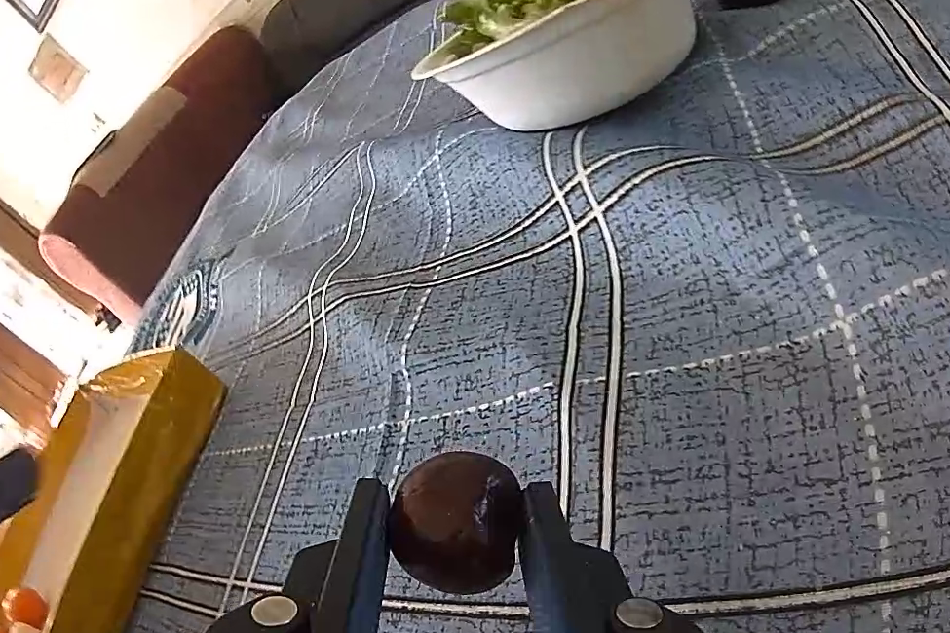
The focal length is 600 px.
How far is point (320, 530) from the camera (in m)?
0.219
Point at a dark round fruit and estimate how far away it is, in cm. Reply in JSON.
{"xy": [454, 535], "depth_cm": 10.5}
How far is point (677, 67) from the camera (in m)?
0.229
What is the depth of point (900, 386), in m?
0.114
